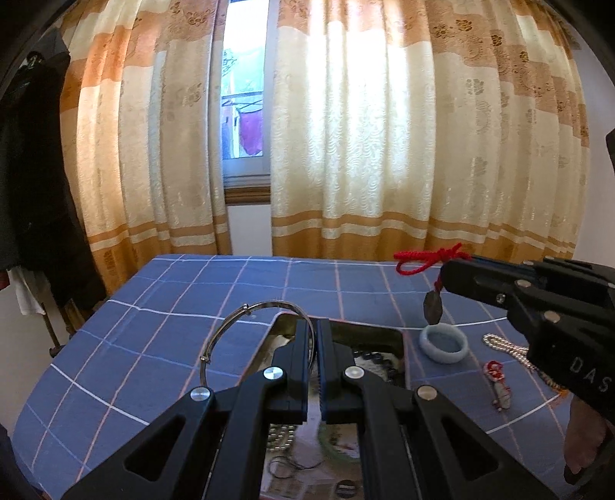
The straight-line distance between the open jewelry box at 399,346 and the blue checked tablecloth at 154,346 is three hundred eleven millimetres.
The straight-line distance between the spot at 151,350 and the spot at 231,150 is eight hundred sixty-three millimetres.
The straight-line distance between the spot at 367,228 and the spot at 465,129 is five hundred forty-nine millimetres.
